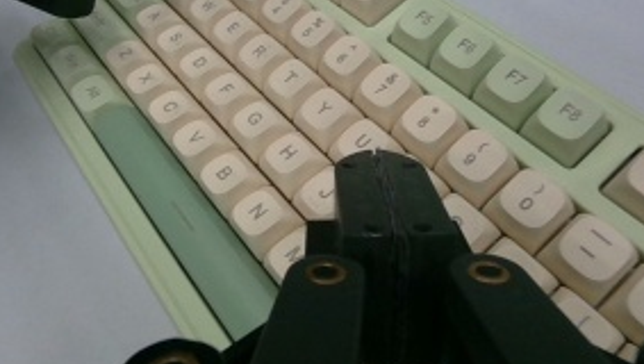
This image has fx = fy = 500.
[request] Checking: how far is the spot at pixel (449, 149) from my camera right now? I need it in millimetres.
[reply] 143
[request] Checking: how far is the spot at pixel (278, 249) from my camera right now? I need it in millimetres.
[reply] 142
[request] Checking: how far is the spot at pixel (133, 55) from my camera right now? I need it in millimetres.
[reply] 194
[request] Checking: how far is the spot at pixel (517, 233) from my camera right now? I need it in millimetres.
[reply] 131
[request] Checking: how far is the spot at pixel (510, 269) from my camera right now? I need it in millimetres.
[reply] 67
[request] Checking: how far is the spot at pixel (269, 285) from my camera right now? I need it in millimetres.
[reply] 142
